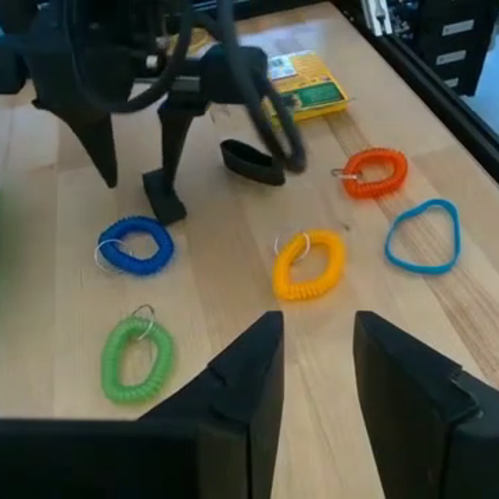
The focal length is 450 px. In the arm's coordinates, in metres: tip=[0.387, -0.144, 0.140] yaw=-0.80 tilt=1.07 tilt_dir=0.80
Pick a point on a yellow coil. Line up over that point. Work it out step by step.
Yellow coil: at (322, 237)
Spot straight below the gripper: (319, 488)
Offset right in the picture ≈ 0.012 m
Offset up in the picture ≈ 0.153 m
Picture right, in the arm's axes = (cos(yaw), sin(yaw)) = (cos(-0.80), sin(-0.80)) = (0.697, -0.717)
Picture up, in the arm's axes = (-sin(yaw), cos(yaw)) = (0.717, 0.697)
Move = offset right * picture right + offset up * picture up = 0.012 * (0.697, -0.717) + 0.153 * (0.717, 0.697) = (0.118, 0.098) m
Goal = tip + move = (0.387, -0.144) + (0.118, 0.098) = (0.505, -0.046) m
Distance to move = sqrt(0.118^2 + 0.098^2) = 0.153 m
Lined up already (within 0.02 m)? 0.153 >= 0.02, so no
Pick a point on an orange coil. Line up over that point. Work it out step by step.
Orange coil: at (362, 189)
Spot straight below the gripper: (319, 488)
Offset right in the picture ≈ 0.046 m
Offset up in the picture ≈ 0.198 m
Picture right, in the arm's axes = (cos(yaw), sin(yaw)) = (cos(-0.80), sin(-0.80)) = (0.697, -0.717)
Picture up, in the arm's axes = (-sin(yaw), cos(yaw)) = (0.717, 0.697)
Move = offset right * picture right + offset up * picture up = 0.046 * (0.697, -0.717) + 0.198 * (0.717, 0.697) = (0.174, 0.105) m
Goal = tip + move = (0.387, -0.144) + (0.174, 0.105) = (0.561, -0.039) m
Distance to move = sqrt(0.174^2 + 0.105^2) = 0.203 m
Lined up already (within 0.02 m)? 0.203 >= 0.02, so no
